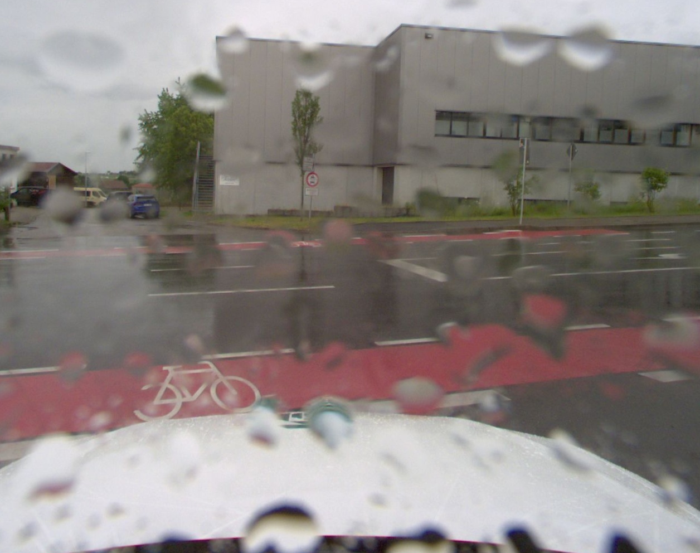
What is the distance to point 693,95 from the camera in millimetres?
32739

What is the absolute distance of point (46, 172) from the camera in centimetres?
5150

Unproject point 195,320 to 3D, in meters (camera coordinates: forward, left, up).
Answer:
(6.72, 1.97, -0.53)

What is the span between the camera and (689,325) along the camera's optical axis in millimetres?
7141

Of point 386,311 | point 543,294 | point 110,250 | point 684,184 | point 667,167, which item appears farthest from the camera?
point 684,184

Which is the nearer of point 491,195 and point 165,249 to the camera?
point 165,249

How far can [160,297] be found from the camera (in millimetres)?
8056

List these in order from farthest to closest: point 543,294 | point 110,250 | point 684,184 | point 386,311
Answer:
point 684,184 > point 110,250 > point 543,294 > point 386,311

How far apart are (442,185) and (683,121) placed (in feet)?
49.0

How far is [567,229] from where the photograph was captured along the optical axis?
65.9 ft

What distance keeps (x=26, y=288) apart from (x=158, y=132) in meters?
69.5

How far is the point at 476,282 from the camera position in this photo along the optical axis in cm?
976

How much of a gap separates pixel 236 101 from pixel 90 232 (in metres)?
14.8

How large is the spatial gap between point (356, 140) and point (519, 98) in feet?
31.9

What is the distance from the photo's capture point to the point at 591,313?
7.64 metres

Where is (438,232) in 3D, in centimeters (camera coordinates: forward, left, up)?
(1969, -303, 161)

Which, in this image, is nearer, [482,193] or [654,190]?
[654,190]

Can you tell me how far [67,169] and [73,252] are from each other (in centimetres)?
5071

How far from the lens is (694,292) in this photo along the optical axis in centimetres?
942

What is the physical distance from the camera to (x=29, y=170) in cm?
5125

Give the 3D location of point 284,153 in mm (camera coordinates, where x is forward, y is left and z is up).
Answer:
(32774, 4218, 7588)

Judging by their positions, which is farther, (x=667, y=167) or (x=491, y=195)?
(x=491, y=195)

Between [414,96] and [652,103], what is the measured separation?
565 inches
